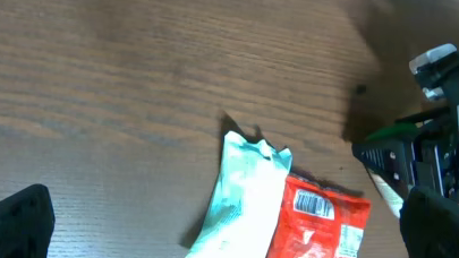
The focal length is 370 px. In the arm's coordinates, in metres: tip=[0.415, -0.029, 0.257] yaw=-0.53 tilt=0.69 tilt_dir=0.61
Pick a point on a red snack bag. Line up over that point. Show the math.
Red snack bag: at (323, 216)
Going straight down, the gripper lands at: (128, 154)
Offset right in the image ≈ 0.187 m
Offset up in the image ≈ -0.060 m
Image right, in the arm's axes = (cos(yaw), sin(yaw)) = (cos(-0.53), sin(-0.53)) = (0.863, -0.506)
Image up, in the arm's axes = (-sin(yaw), cos(yaw)) = (0.506, 0.863)
Move = offset right · image right + offset up · image up = 0.187 · (0.863, -0.506) + (-0.060) · (0.506, 0.863) = (0.131, -0.146) m
Target = tip + move = (0.415, -0.029) + (0.131, -0.146) = (0.546, -0.175) m
Length of the move = √(0.131² + (-0.146)²) = 0.196 m
Lined up already (within 0.02 m)? 0.196 ≥ 0.02, so no
